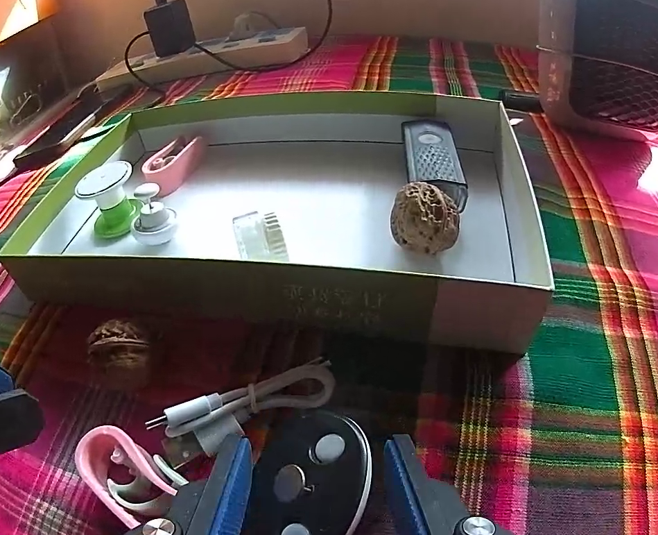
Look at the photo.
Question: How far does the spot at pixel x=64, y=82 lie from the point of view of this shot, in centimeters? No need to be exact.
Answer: roughly 53 cm

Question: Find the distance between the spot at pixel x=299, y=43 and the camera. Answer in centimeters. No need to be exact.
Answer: roughly 42 cm

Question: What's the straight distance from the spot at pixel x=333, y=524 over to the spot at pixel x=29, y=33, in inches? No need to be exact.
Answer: roughly 27 in

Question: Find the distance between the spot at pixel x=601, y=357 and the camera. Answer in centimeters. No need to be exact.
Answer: roughly 14 cm

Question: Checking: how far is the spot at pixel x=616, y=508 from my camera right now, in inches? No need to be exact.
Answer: roughly 4 in

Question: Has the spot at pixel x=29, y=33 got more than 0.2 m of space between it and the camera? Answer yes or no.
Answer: yes

